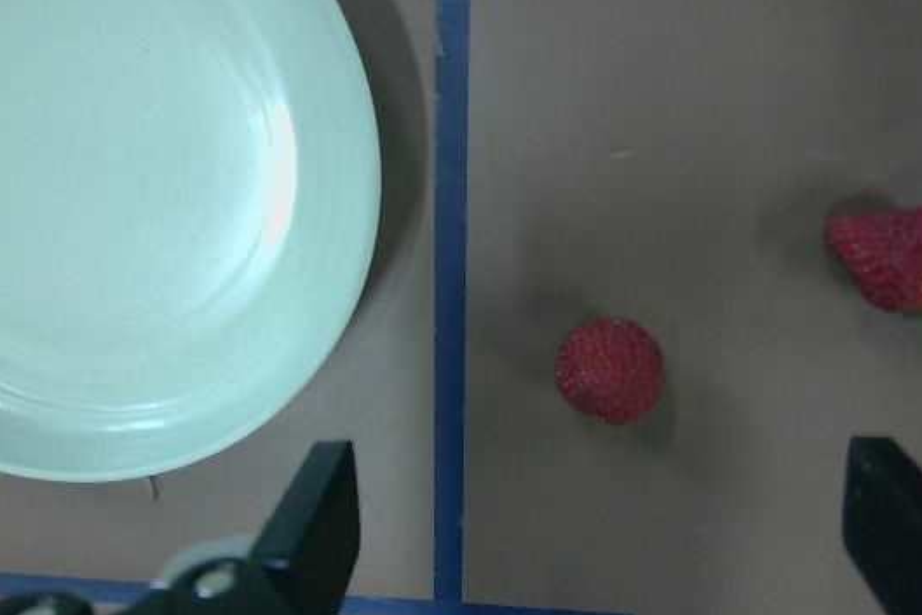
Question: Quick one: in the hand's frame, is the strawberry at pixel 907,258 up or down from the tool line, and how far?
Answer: 3 cm up

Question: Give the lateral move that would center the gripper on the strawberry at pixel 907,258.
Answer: 8 cm to the right

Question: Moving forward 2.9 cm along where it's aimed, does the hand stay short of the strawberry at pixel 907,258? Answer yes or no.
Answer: yes

